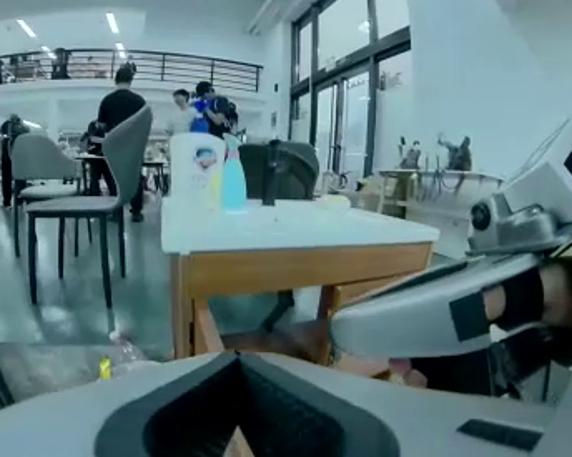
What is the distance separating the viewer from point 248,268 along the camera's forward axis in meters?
0.374

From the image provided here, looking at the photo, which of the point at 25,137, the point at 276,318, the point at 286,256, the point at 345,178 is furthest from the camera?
the point at 345,178

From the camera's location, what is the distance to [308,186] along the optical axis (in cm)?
115.9

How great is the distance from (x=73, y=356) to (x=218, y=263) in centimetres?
72.7

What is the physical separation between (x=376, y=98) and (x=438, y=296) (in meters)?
4.212

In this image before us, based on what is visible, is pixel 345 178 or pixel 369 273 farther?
pixel 345 178

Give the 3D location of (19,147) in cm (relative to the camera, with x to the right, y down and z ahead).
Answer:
(-144.7, -47.1, 87.3)

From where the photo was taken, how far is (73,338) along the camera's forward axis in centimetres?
65.3

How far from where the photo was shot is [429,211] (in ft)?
7.664

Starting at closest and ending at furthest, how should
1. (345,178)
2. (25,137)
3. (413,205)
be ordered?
(25,137) < (413,205) < (345,178)

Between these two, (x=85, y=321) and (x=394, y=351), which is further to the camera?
(x=85, y=321)

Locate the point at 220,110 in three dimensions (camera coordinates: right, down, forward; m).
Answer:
(-0.683, -1.307, 2.535)

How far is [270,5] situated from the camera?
4501mm

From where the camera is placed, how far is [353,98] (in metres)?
3.993

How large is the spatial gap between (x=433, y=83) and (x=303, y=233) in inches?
121.10

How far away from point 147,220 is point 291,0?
5.421 meters

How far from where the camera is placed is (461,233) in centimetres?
219.3

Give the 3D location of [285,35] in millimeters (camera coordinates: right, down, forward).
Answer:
(154, -4455, 5040)

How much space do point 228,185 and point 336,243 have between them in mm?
340

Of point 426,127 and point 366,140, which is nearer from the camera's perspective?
point 426,127

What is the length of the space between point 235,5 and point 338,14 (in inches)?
105.78

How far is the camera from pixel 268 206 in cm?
72.9

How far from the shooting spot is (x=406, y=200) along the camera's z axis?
2688 mm
